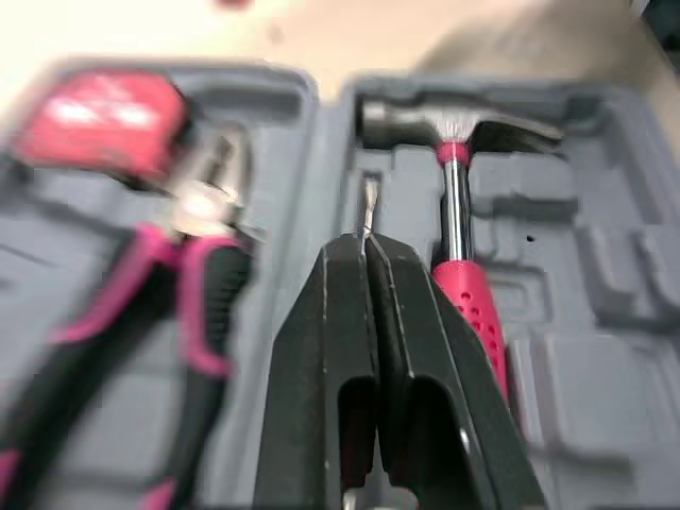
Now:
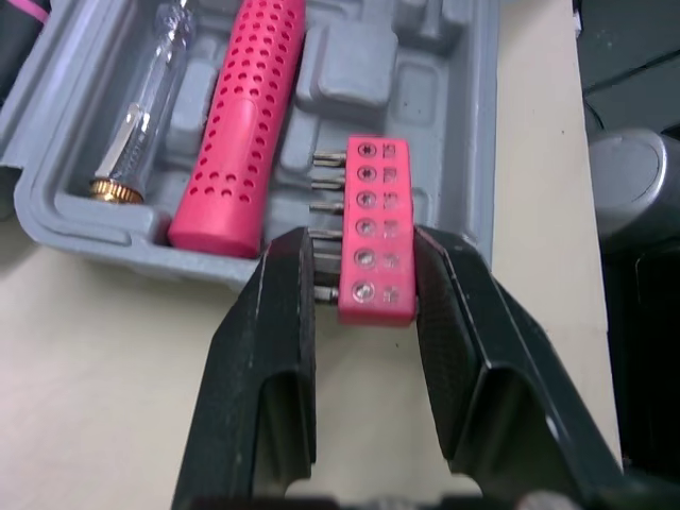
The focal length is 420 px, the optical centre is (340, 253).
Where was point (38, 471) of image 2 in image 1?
out of view
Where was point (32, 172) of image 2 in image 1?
out of view
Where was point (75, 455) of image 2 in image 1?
out of view
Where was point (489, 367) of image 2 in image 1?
on the gripper
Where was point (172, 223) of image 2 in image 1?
out of view
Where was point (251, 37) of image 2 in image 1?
hidden
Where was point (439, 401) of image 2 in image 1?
on the gripper
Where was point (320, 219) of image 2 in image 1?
out of view
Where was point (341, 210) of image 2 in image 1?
out of view
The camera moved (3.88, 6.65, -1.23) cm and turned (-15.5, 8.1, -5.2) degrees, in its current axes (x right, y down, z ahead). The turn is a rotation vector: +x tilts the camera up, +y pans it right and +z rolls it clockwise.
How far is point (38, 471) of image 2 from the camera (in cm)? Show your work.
In image 1: out of view, so can't triangulate
Depth by eye ≈ 10.4 cm
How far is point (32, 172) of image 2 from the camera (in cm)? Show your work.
In image 1: out of view, so can't triangulate
Depth by eye ≈ 10.3 cm
